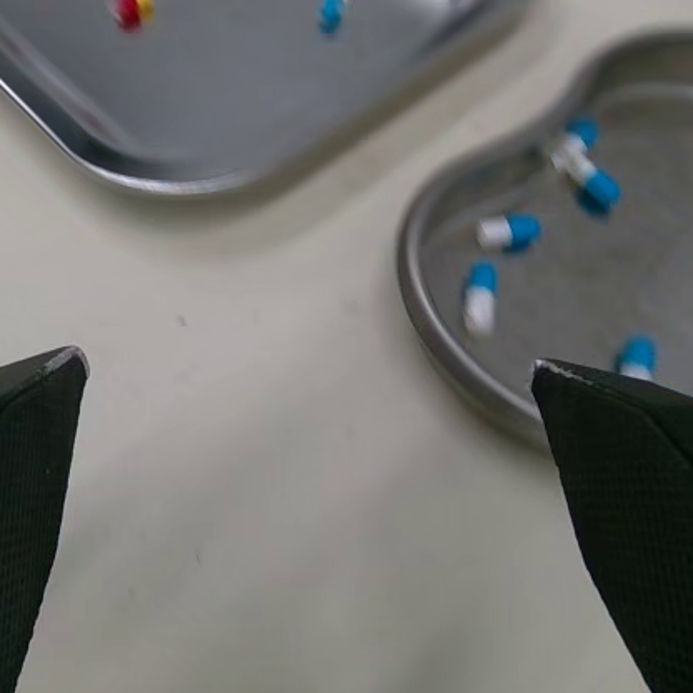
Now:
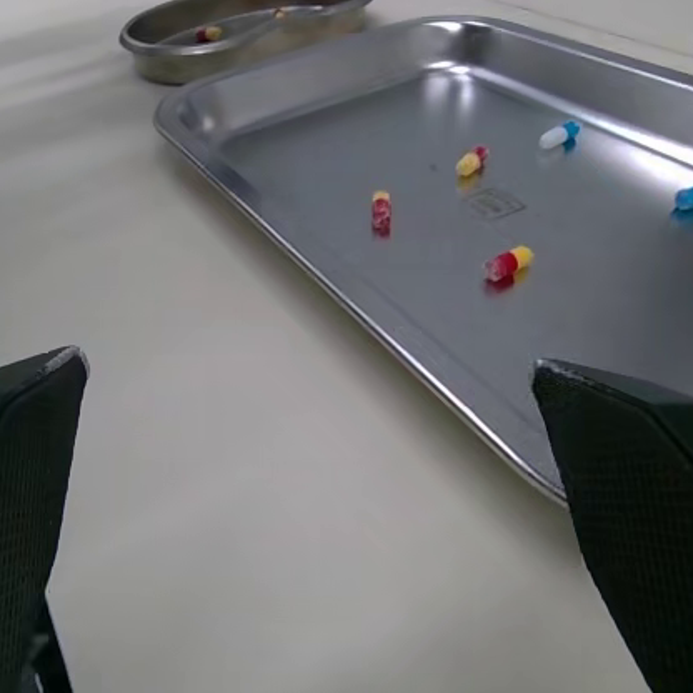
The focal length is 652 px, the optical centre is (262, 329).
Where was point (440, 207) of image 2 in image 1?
out of view
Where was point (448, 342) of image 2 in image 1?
[76, 77]
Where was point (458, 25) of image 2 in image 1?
out of view
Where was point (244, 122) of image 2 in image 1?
out of view
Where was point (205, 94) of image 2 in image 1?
out of view
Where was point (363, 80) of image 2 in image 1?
out of view
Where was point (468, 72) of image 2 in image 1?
out of view
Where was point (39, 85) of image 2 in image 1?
out of view
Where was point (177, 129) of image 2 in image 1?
out of view
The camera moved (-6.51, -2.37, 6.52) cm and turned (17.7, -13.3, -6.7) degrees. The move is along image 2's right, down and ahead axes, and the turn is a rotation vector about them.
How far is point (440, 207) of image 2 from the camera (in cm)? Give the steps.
Match in image 1: out of view, so can't triangulate
Depth ~ 28.1 cm
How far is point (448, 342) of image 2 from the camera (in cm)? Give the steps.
Match in image 1: (76, 77)
Lens distortion: small
With the camera's turn undone = (76, 77) rotated by (-17.7, 13.3, 6.7) degrees = (256, 285)
Disparity in x = 256 - 448 = -192 px
Pixels from centre = 256 - 262 = -6 px
Depth = (focal length * move right - pixels from centre * move ahead) / disparity = (652 * (-6.51) - (-6) * 6.52) / (-192) = (-4244.52 - (-39.12)) / (-192) = -4205.4 / (-192) = 21.9 cm
